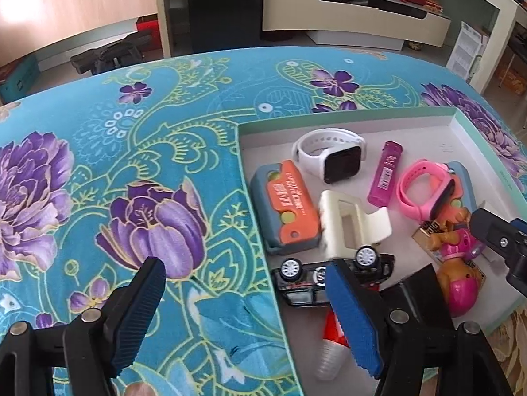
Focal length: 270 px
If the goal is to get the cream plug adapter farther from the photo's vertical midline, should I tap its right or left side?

Left.

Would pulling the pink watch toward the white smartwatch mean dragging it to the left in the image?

Yes.

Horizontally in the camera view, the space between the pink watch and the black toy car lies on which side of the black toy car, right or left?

Right.

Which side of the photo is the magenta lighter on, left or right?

Right.

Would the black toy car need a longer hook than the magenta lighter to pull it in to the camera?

No.

